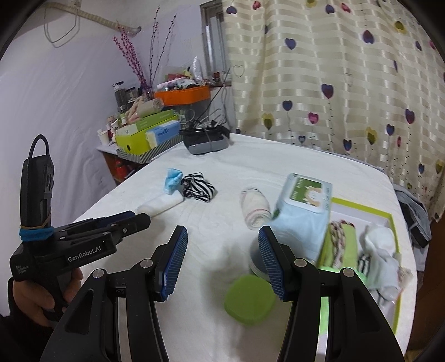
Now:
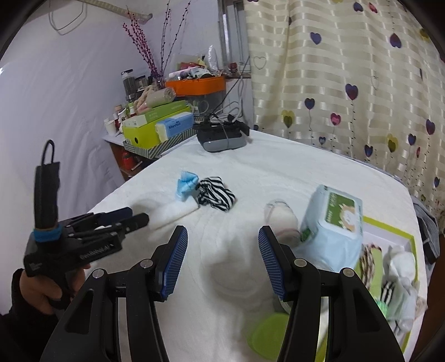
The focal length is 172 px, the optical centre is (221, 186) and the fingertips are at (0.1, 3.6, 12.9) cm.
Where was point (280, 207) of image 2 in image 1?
[252, 193]
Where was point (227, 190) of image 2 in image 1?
[208, 183]
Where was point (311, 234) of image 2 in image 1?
[279, 213]
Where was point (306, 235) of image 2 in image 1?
[276, 214]
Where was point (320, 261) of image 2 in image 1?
[287, 233]
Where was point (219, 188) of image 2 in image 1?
[201, 181]
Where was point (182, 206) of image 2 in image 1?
[169, 198]
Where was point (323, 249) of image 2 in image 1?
[289, 223]
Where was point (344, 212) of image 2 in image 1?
[309, 192]
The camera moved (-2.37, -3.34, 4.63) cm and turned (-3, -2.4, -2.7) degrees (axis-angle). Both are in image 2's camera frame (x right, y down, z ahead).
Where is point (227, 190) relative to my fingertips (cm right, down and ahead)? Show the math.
Match in image 1: (208, 183)
Lens distortion: small
Corrected for the turn = (208, 183) rotated by (3, 2.4, 2.7) degrees = (216, 174)
Disparity in y = 174 - 190 = -16 px
Pixels from centre = 174 - 186 = -12 px
Depth = (focal length × move down - pixels from centre × move ahead) / disparity = (172 × (-3.34) - (-12) × 4.63) / (-16) = (-574.48 - (-55.56)) / (-16) = -518.92 / (-16) = 32.4 cm
Right of the camera = (x - centre x) × depth / focal length = (227 - 221) × 32.4 / 172 = 1.1 cm
Down from the camera = (y - centre y) × depth / focal length = (190 - 186) × 32.4 / 172 = 0.8 cm
Offset = (right, down, depth) - fingertips = (1.1, 0.8, 32.4) - (0.1, 3.6, 12.9) = (1.0, -2.8, 19.5) cm
Is that point where the fingertips would close? no
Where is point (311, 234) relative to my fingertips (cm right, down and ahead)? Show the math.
Match in image 1: (279, 213)
Lens distortion: too large to triangulate
Estimated depth ≈ 20.0 cm
Right of the camera ≈ 12.0 cm
Down from the camera ≈ 6.4 cm
Offset = (right, down, depth) - fingertips = (12.0, 6.4, 20.0) - (0.1, 3.6, 12.9) = (11.9, 2.8, 7.1) cm
Is that point where the fingertips would close? no
